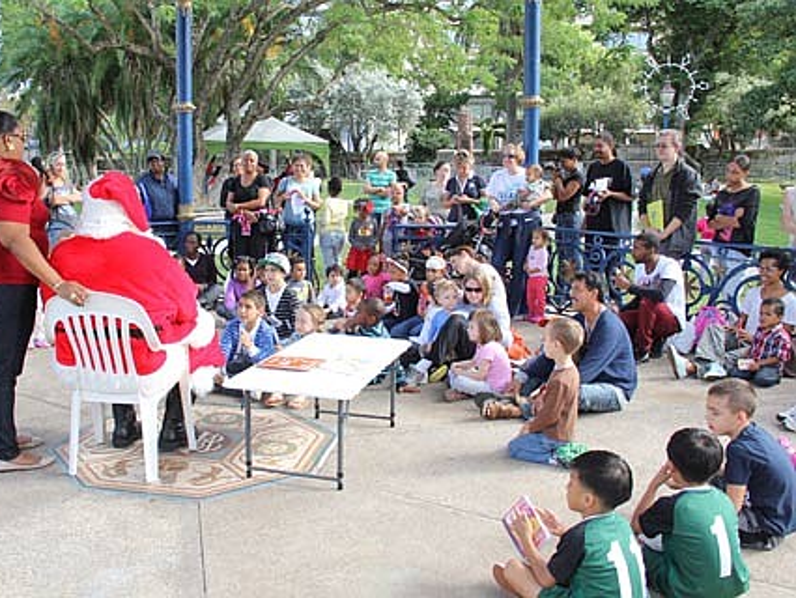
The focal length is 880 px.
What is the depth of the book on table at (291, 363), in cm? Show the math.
Opposite edges: (262, 361), (320, 366)
True size ≈ 32.1 cm
Size in pixels = √((320 − 262)² + (366 − 361)²) = 58 px
Depth = focal length × true size / size in pixels = 880 × 32.1 / 58 = 487.0 cm
